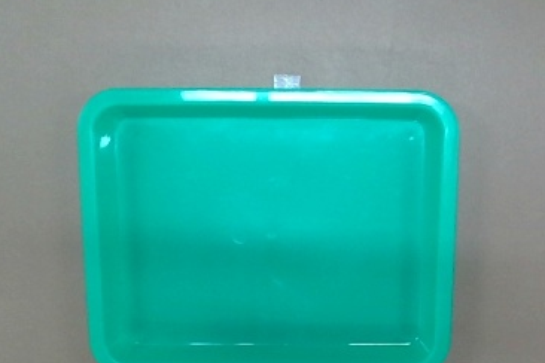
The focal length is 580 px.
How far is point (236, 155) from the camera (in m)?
0.53
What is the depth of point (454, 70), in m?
0.52
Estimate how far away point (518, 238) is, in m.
0.55
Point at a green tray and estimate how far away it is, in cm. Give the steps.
Pixel: (271, 234)
Edges: (82, 228), (456, 228)
Apparent span = 456 - 82 = 374 px
True span: about 33.3 cm
Depth = focal length * true span / apparent span = 580 * 33.3 / 374 = 51.6 cm
